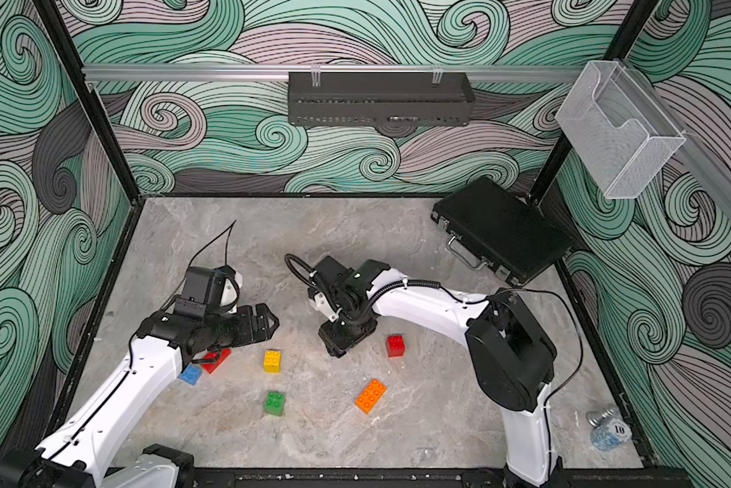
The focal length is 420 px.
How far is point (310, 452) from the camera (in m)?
0.803
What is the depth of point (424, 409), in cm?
85.3
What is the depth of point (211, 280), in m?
0.656
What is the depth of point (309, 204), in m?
1.221
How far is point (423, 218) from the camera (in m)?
1.187
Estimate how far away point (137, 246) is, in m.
1.127
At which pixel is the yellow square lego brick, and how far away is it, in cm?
(273, 360), 88.0 cm
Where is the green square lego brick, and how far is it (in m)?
(274, 402), 0.822 m
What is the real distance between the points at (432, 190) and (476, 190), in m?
0.124
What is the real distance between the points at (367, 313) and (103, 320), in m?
0.665
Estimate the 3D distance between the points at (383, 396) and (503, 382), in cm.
40.1
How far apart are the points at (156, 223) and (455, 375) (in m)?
0.858
